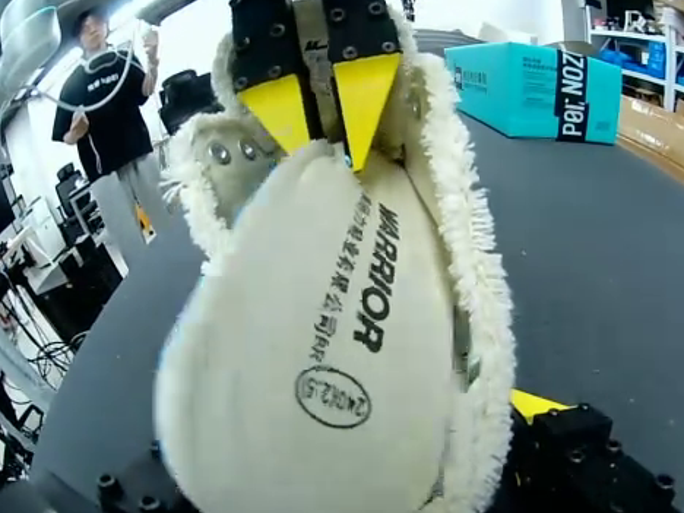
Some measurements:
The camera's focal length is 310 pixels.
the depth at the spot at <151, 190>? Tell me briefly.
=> 129.6 cm or so.
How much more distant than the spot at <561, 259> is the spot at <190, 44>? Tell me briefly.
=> Approximately 224.2 cm.
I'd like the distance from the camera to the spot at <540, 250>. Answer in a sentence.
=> The camera is 16.6 cm from the spot at <540, 250>.
